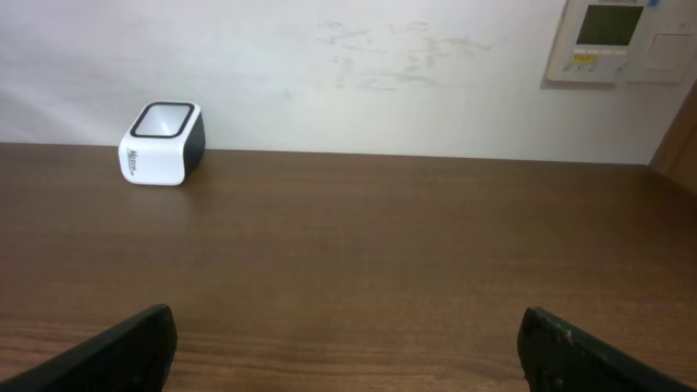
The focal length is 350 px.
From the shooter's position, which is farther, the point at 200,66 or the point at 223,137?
the point at 223,137

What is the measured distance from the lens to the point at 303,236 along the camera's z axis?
16.19 inches

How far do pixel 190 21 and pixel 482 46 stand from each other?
1.471 feet

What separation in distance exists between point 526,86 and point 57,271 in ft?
2.212

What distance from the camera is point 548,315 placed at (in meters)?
0.085

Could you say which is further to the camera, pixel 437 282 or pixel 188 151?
pixel 188 151

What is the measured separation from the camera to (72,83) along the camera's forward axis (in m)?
0.575

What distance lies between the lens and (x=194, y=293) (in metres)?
0.328

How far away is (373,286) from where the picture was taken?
0.345 meters

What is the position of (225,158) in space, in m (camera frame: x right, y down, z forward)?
(-0.201, -0.061, 0.595)

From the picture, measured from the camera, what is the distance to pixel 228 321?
0.990 feet

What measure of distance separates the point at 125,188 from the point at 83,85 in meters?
0.228

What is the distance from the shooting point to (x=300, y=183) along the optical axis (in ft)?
1.727

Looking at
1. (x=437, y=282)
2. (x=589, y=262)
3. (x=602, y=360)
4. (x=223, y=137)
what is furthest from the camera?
(x=223, y=137)

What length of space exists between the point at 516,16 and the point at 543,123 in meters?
0.187

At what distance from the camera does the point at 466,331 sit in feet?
0.991

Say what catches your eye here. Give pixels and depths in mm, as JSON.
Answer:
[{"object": "pale wall", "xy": [328, 65], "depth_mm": 560}]

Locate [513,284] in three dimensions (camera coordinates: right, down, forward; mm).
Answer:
(170, 91, 355)
